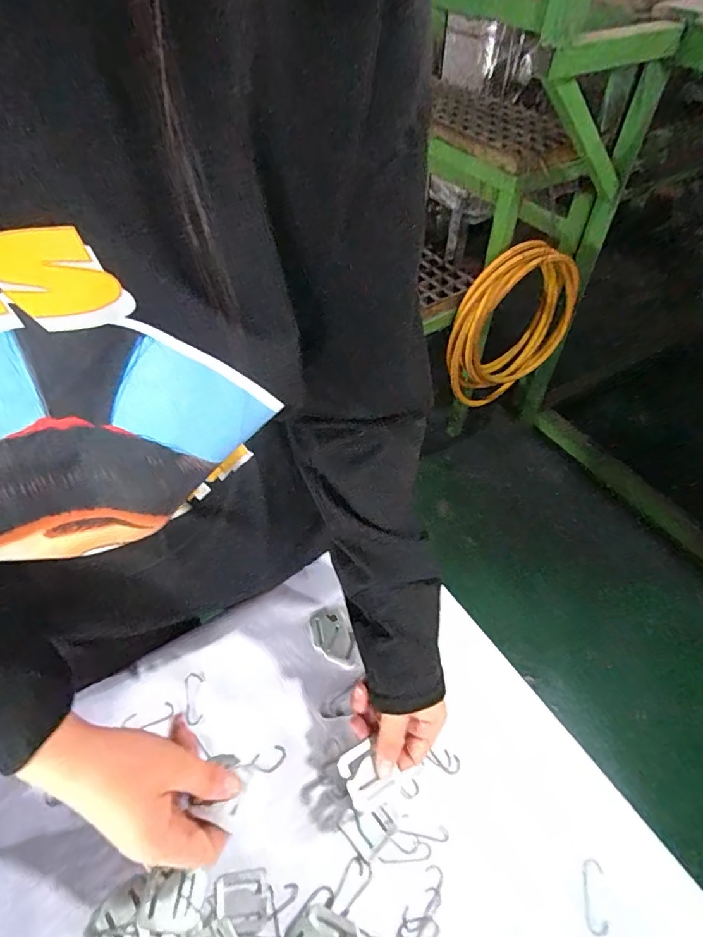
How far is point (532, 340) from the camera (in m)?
1.11
